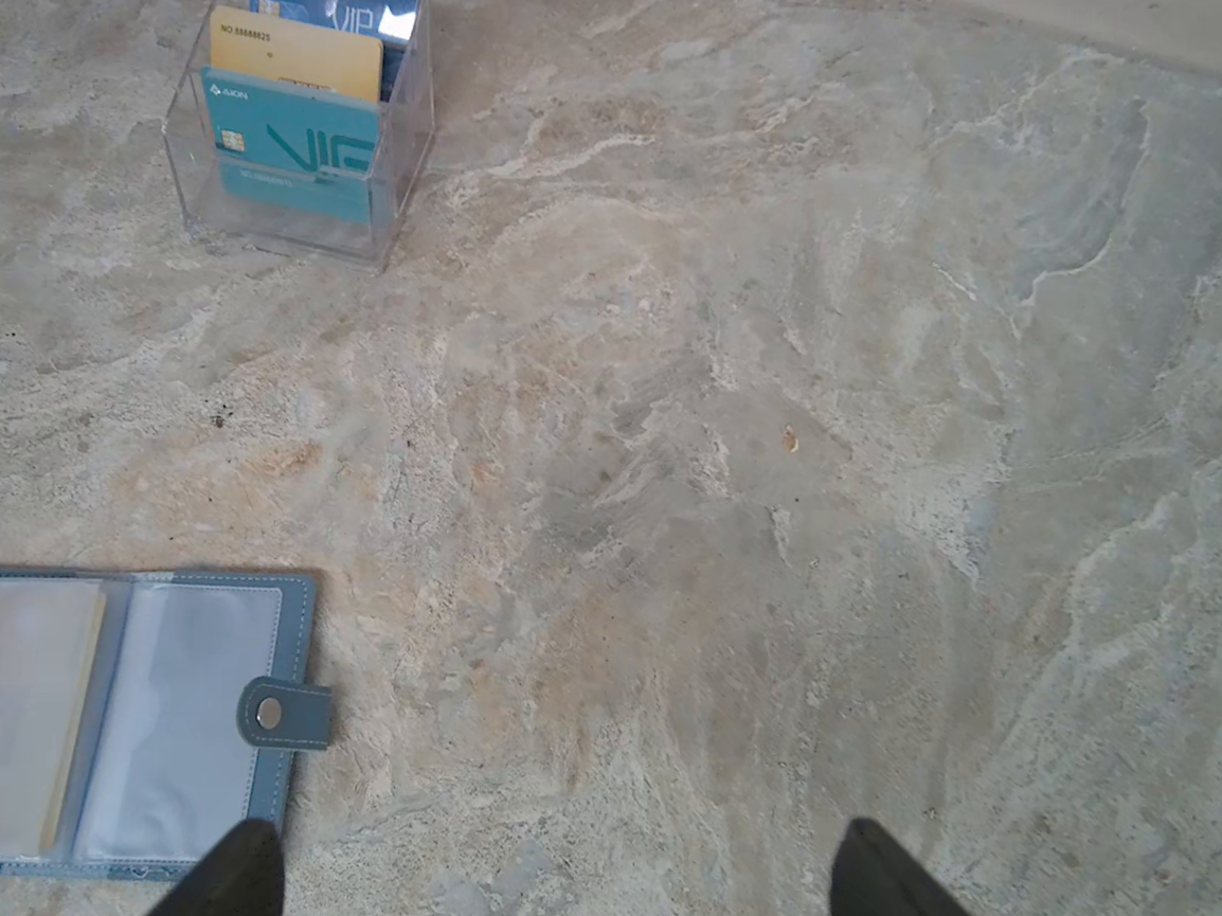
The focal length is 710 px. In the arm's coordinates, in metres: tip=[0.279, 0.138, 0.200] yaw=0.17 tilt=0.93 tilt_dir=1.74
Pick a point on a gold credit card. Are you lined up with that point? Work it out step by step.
Gold credit card: pixel (279, 49)
Going straight down, the gripper lands at: (535, 845)
Error right in the image ≈ -0.122 m
Error up in the image ≈ 0.320 m
Image right, in the arm's axes = (cos(yaw), sin(yaw)) = (cos(0.17), sin(0.17)) = (0.986, 0.169)
Image up, in the arm's axes = (-sin(yaw), cos(yaw)) = (-0.169, 0.986)
Move = error right × image right + error up × image up = -0.122 × (0.986, 0.169) + 0.320 × (-0.169, 0.986) = (-0.174, 0.295) m
New position = tip + move = (0.279, 0.138) + (-0.174, 0.295) = (0.105, 0.433) m
Distance to move = √((-0.174)² + 0.295²) = 0.342 m
Lined up (within 0.02 m)? 0.342 ≥ 0.02, so no
